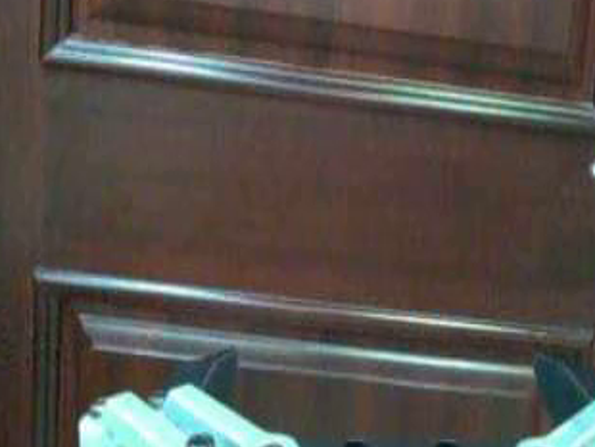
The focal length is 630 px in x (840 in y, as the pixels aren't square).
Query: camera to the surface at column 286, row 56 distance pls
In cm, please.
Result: 46.2 centimeters
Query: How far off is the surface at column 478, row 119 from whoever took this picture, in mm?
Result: 459 millimeters
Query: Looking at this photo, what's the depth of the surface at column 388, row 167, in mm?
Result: 469 millimeters
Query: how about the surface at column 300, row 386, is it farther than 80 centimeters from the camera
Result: No
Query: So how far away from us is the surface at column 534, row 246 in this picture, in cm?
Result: 47.0 centimeters
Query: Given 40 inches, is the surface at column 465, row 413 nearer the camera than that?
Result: Yes
